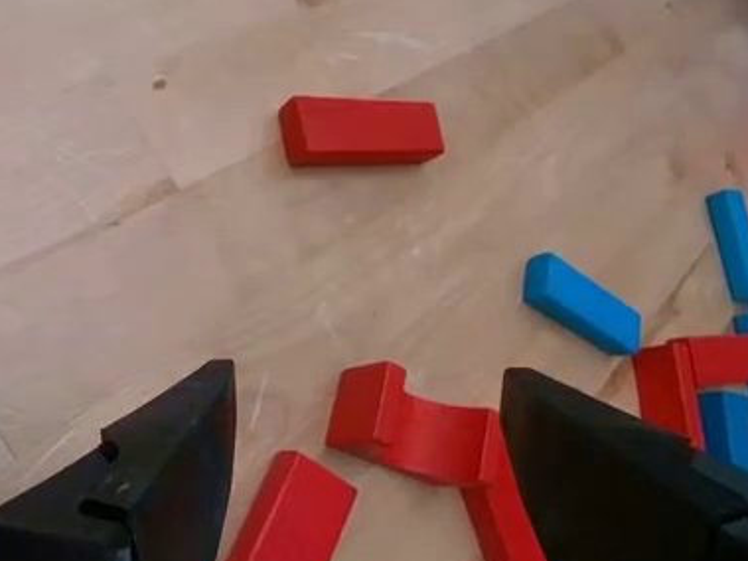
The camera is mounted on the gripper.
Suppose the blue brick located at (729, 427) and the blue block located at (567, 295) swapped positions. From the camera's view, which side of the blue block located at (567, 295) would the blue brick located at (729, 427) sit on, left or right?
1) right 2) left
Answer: 2
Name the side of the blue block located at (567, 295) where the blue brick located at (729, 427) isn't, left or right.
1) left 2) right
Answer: 1
